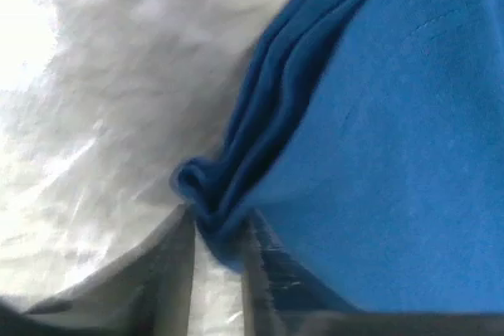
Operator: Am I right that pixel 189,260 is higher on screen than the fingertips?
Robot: no
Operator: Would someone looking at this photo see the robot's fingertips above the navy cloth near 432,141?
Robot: no
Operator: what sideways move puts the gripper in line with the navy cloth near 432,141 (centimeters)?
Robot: 8cm right
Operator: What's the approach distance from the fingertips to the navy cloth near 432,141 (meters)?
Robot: 0.04m
